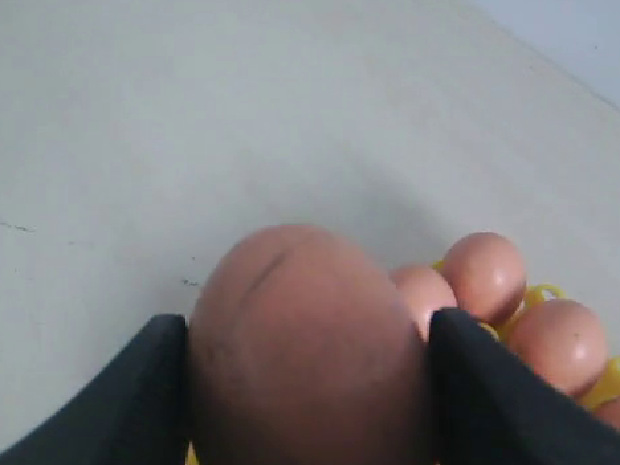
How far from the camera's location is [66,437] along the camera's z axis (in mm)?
80

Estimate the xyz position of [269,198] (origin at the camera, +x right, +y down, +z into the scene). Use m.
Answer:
(-0.027, -0.023, 0.429)

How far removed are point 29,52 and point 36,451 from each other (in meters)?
0.499

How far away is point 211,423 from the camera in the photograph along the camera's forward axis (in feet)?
0.330

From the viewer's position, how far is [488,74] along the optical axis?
1.706ft

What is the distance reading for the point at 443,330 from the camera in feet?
0.357

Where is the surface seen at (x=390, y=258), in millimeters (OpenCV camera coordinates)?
(49, 16, 405)

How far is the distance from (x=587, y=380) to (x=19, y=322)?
11.49 inches

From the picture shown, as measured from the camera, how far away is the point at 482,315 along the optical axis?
1.082ft

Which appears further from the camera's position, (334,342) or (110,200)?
(110,200)

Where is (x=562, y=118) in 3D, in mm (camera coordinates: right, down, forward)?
(190, -86, 493)

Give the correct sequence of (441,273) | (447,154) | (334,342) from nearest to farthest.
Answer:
(334,342) → (441,273) → (447,154)

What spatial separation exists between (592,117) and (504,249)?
0.227 m

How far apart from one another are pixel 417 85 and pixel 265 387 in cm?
44.4

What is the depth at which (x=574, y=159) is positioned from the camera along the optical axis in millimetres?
468

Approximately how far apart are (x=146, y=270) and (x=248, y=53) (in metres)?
0.217

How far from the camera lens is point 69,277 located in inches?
15.16

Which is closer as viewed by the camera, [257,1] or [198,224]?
[198,224]

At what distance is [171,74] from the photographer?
0.499 metres

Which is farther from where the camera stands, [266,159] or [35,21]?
[35,21]

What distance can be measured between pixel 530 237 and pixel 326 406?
1.174 ft

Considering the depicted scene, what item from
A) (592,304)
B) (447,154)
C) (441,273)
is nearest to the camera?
(441,273)

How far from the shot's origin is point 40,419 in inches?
13.18
